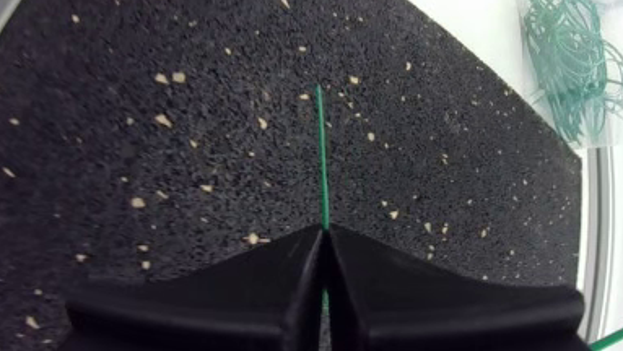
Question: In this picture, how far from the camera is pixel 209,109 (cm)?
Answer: Around 17.2 cm.

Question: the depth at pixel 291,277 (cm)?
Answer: Around 6.4 cm.

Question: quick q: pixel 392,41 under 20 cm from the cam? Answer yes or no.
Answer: No.

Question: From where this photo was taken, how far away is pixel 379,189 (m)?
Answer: Around 0.219 m.

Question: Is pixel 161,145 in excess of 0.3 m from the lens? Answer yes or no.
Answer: No.

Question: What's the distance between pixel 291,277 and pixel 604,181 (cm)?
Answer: Around 59.9 cm.

